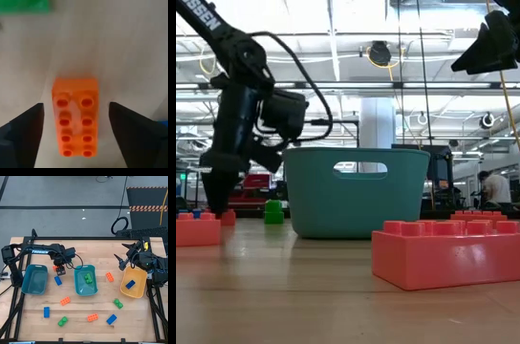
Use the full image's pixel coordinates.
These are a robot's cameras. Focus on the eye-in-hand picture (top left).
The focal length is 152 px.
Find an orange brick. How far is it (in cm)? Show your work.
Pixel: (75, 122)
Edges: (54, 117), (97, 117)
Apparent size = 97 - 54 = 43 px
Physical size: about 3.0 cm
Depth = focal length * physical size / apparent size = 152 * 3.0 / 43 = 10.6 cm
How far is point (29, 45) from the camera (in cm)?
10.6
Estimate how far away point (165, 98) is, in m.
0.12
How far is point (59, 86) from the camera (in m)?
0.11
